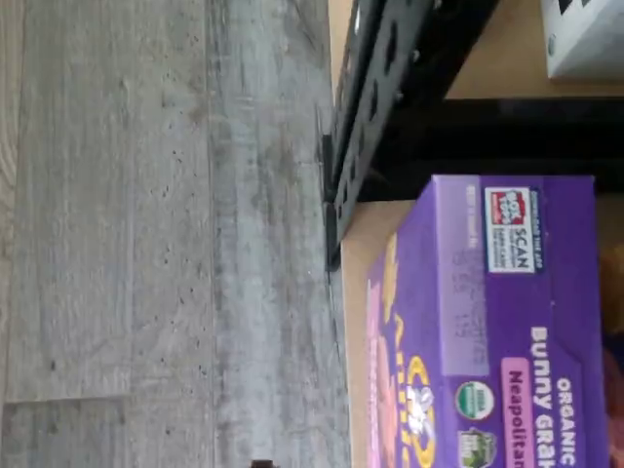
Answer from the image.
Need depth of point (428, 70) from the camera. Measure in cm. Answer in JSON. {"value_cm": 23.3}
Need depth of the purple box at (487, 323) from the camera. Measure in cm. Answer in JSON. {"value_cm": 16.1}
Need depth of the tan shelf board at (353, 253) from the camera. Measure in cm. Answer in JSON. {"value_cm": 37.1}
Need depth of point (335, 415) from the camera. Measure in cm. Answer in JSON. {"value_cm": 42.0}
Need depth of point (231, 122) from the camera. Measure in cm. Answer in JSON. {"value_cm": 46.5}
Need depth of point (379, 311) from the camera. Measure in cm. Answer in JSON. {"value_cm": 27.5}
